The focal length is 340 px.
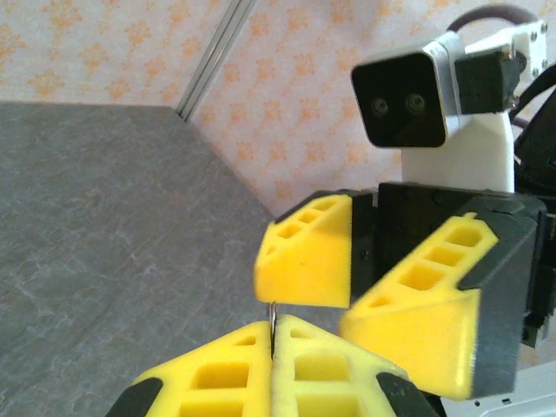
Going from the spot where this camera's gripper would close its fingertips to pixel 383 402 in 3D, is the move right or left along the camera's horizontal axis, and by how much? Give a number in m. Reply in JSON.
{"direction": "right", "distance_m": 0.017}

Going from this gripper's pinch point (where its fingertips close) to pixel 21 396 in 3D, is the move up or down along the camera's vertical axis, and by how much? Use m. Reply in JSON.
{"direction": "down", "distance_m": 0.138}

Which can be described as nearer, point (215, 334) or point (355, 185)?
point (215, 334)

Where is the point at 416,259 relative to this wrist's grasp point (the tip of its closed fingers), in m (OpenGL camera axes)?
(0.045, 0.019, -0.016)

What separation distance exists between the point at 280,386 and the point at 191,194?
628mm

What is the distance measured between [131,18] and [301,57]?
338mm

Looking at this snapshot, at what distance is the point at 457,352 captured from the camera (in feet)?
0.30

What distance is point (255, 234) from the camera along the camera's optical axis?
0.70m

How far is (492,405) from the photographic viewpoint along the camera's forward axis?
1.240 ft

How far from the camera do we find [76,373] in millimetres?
349

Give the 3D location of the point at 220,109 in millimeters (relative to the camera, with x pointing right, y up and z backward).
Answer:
(-135, 253, -860)

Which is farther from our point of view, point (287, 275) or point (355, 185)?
point (355, 185)

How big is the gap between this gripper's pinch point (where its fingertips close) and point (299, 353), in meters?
0.02

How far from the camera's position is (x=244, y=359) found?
2.76 inches

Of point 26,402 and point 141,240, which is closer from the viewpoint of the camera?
point 26,402

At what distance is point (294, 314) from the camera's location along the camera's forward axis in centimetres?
59.9

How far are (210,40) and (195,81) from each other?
0.340 feet

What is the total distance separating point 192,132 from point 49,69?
31.9 centimetres

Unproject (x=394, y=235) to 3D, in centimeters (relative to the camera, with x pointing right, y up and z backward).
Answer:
(6.0, -1.3, -17.0)

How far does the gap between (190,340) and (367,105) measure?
39.4 cm

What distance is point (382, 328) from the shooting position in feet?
0.31

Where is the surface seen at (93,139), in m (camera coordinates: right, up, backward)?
(-0.324, 0.126, -0.610)

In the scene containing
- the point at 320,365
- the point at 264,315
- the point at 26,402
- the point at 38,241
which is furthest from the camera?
the point at 264,315

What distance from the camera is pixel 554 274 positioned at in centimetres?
12.6

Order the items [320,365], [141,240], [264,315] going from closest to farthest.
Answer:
1. [320,365]
2. [141,240]
3. [264,315]

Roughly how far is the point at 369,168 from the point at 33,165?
596 millimetres

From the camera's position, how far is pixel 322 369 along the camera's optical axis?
0.07 meters
